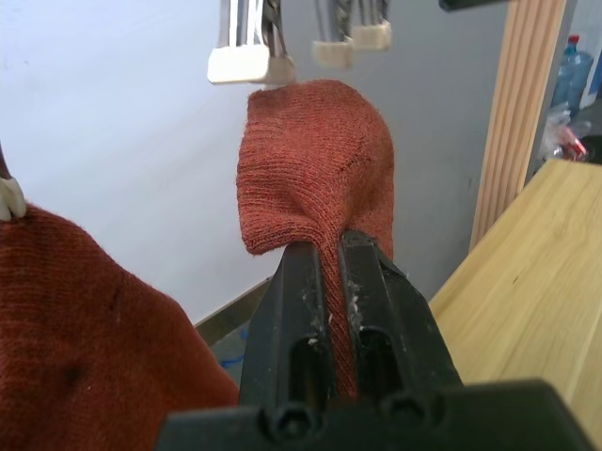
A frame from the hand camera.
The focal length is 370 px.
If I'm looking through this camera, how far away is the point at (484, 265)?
30.3 cm
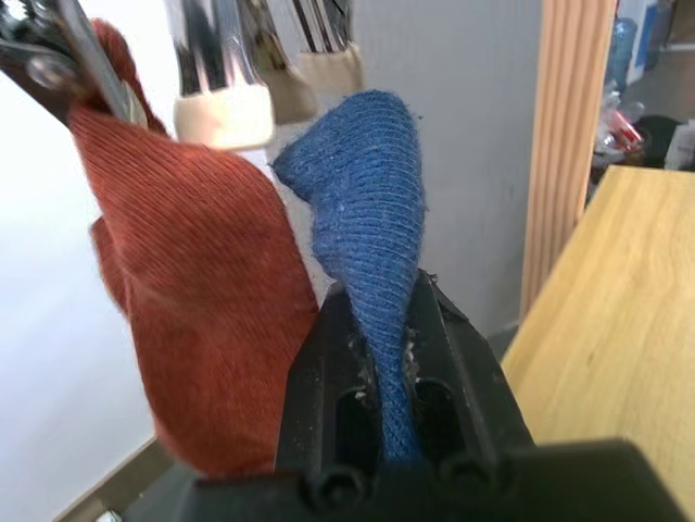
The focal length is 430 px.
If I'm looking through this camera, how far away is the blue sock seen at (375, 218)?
7.4 cm
